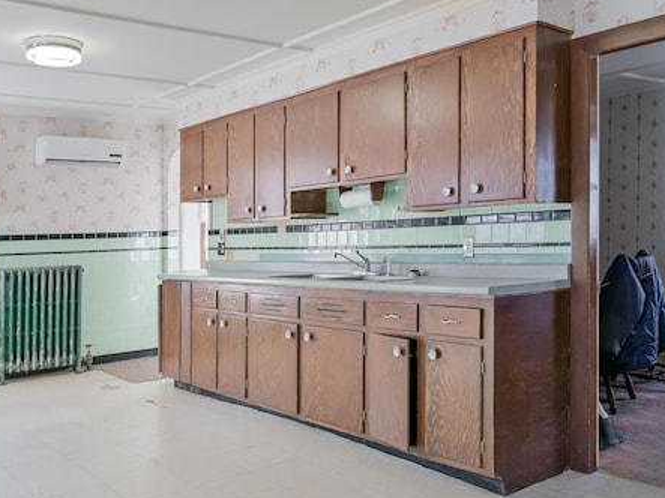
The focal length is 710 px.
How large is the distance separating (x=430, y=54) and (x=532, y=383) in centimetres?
173

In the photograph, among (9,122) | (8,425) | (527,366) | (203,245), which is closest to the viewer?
(527,366)

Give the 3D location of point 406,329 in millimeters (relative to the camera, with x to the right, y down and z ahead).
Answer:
(352, 385, 3388)

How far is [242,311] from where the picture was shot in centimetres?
455

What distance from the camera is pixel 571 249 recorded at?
11.1 feet

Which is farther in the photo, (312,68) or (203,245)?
(203,245)

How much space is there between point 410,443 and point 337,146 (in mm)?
1848

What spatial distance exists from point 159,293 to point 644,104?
4.50 meters

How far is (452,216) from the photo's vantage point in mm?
3966

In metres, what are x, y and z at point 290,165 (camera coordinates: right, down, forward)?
(-0.28, -0.55, 4.69)

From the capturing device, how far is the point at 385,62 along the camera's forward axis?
3989mm

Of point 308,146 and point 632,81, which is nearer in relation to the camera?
point 308,146

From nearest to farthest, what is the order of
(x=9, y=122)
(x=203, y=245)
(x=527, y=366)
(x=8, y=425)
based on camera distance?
(x=527, y=366)
(x=8, y=425)
(x=9, y=122)
(x=203, y=245)

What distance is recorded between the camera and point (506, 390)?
3.09m

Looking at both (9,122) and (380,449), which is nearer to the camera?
(380,449)

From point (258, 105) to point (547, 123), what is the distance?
234 centimetres

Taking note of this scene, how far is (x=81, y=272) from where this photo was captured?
6.18 metres

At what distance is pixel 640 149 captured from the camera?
632 cm

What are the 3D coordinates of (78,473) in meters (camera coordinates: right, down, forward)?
(-1.22, 1.08, 3.38)

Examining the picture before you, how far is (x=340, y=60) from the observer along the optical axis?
4.32 metres

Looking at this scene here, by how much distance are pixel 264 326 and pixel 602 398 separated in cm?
228

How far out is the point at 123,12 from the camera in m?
3.59

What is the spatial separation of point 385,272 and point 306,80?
1362 mm
